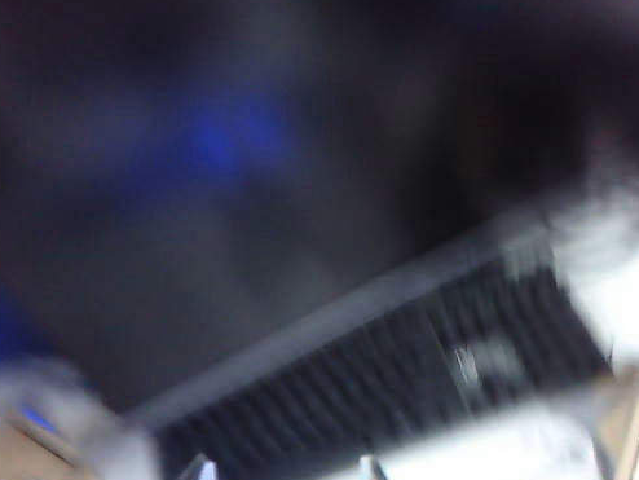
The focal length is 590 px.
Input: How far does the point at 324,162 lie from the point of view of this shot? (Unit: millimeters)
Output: The camera is separated from the point at 324,162 by 368 millimeters.
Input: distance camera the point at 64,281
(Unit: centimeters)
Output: The camera is separated from the point at 64,281 by 34.1 centimeters.
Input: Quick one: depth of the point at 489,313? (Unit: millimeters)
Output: The camera is separated from the point at 489,313 by 590 millimeters.
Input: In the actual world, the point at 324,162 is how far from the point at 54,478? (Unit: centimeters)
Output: The direct distance between the point at 324,162 and the point at 54,478 works out to 42.1 centimeters.
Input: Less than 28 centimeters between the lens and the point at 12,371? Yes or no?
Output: No
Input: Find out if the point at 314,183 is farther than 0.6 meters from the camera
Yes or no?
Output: No
